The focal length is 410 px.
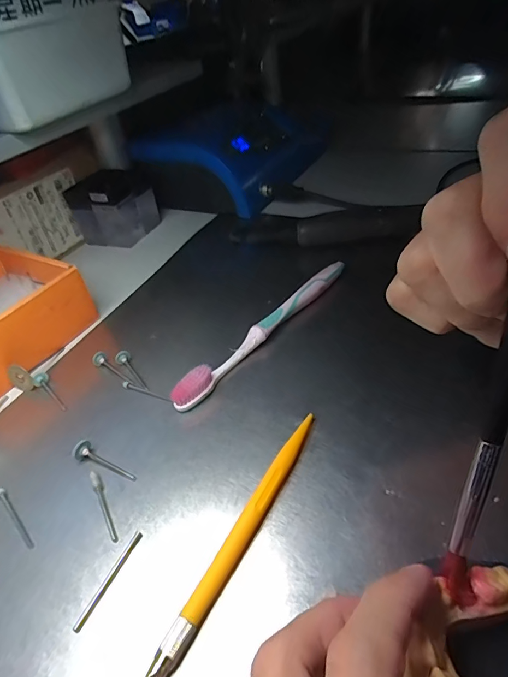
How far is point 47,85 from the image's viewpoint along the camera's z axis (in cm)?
31.2

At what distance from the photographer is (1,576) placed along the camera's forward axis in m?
0.194

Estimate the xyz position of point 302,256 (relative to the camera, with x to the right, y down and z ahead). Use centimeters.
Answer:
(4.7, -7.9, 39.4)

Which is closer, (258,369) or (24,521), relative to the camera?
(24,521)

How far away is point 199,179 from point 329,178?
227mm

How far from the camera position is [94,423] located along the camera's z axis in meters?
0.258

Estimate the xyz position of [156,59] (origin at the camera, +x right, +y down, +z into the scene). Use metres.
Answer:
(-0.120, -0.342, 0.505)

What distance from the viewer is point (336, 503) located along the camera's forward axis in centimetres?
20.0

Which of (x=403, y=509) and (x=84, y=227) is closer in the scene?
(x=403, y=509)

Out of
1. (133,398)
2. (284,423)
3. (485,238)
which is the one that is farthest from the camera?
(133,398)

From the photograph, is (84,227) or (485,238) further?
(84,227)

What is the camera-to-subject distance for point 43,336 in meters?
0.314

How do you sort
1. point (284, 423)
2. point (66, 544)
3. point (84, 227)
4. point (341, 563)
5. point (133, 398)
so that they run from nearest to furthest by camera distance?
point (341, 563)
point (66, 544)
point (284, 423)
point (133, 398)
point (84, 227)

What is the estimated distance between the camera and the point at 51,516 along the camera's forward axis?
213mm

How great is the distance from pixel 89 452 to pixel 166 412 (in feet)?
0.160

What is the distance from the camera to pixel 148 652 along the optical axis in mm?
159

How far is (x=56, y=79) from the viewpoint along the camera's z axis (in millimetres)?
318

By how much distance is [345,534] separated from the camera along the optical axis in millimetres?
189

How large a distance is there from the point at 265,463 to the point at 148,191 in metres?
0.355

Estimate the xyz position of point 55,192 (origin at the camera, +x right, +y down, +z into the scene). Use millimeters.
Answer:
(-206, -152, 429)

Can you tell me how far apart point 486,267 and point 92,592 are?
0.203 metres

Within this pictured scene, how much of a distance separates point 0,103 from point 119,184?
0.145 meters

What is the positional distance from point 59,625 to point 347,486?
0.141 metres
